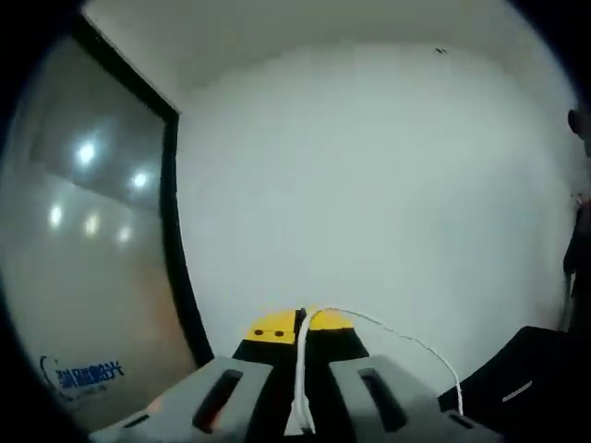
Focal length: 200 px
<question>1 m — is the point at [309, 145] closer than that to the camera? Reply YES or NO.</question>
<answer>YES</answer>
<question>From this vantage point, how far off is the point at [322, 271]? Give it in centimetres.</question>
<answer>That's 51.7 cm.</answer>
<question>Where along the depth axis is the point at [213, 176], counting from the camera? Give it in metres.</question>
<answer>Around 0.636 m.</answer>
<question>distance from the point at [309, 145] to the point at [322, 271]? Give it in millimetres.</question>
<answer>Around 398 mm.</answer>
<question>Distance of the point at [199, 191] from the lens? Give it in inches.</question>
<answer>It's roughly 24.9 in from the lens.</answer>
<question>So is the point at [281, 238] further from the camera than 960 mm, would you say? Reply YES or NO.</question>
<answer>NO</answer>
